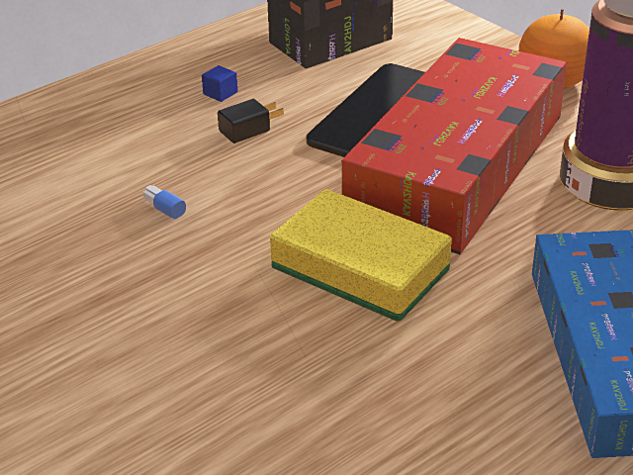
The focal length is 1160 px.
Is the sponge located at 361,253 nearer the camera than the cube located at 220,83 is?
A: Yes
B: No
A

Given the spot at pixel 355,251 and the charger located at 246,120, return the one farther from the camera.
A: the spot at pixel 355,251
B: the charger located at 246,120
B

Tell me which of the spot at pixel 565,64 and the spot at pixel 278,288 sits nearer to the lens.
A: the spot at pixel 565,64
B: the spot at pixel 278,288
B

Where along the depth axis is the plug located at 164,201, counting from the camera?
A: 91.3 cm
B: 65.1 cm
A

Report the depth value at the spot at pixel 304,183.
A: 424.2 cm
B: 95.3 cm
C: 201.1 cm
B

